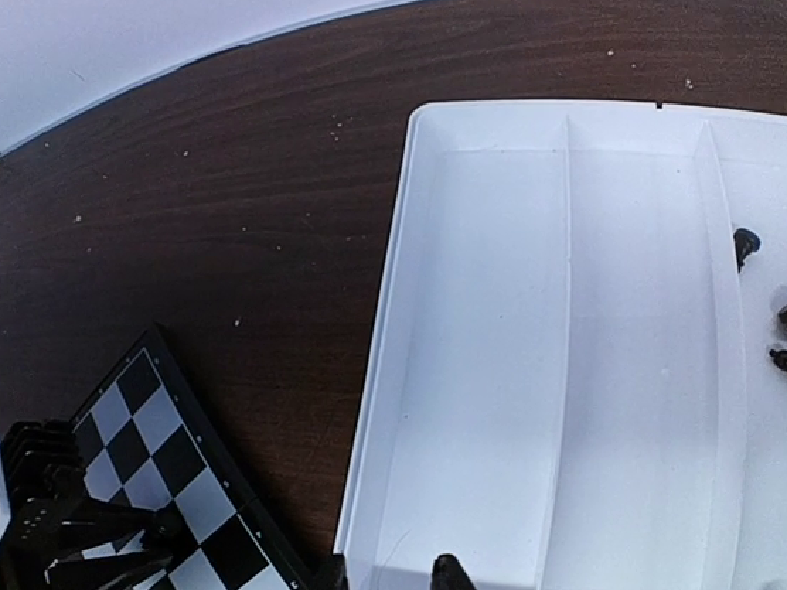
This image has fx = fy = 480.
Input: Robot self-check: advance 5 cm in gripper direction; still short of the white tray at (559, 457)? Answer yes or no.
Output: Yes.
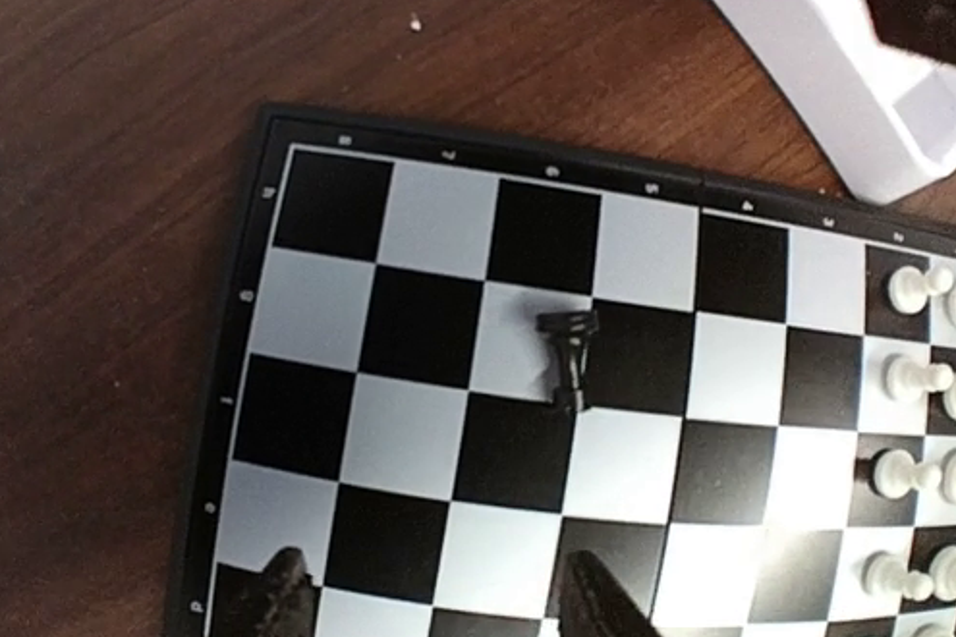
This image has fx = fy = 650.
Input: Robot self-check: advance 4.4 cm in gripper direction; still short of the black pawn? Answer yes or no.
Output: Yes.
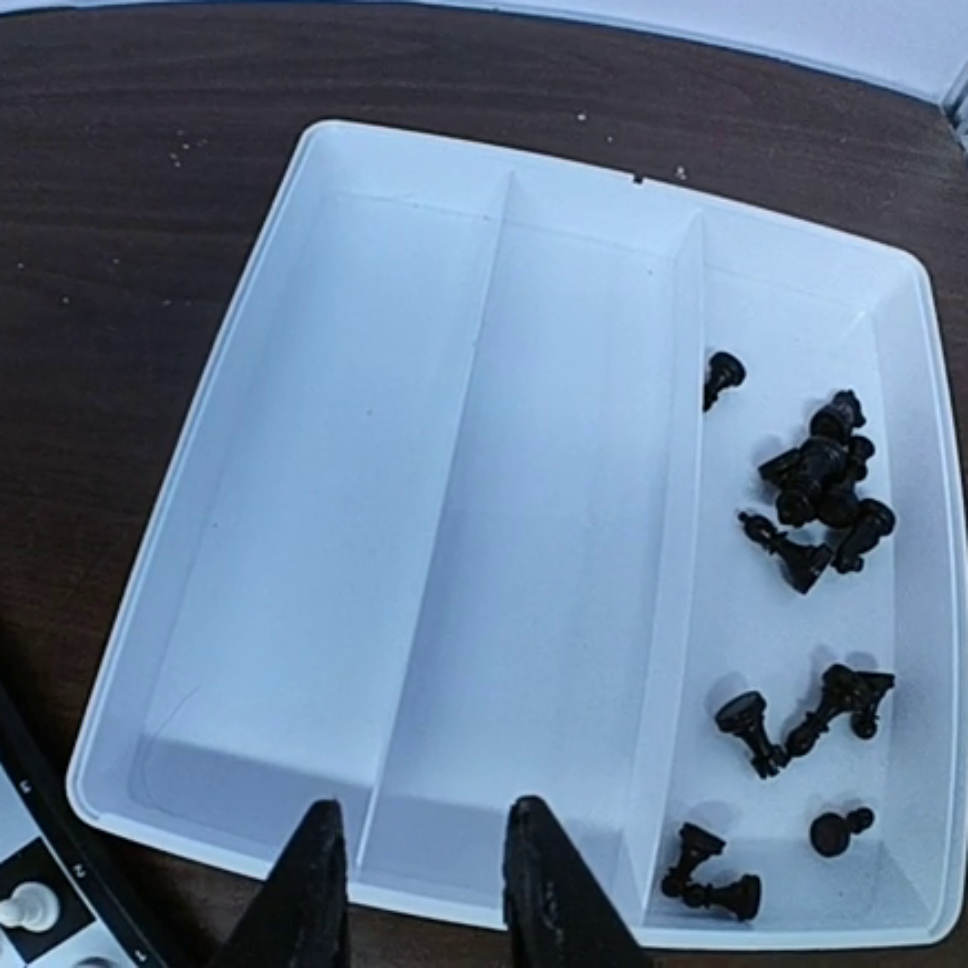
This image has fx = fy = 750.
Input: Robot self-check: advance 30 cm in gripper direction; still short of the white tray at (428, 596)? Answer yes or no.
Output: No.
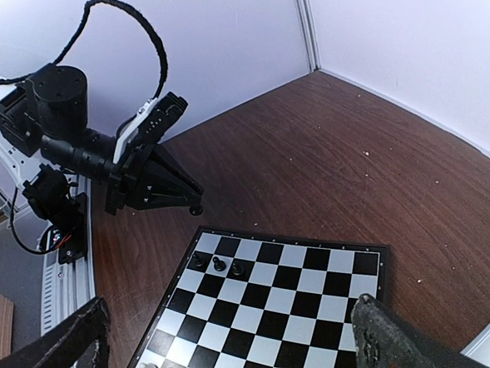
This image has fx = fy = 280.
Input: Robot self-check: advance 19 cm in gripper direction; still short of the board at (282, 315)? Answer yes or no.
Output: No.
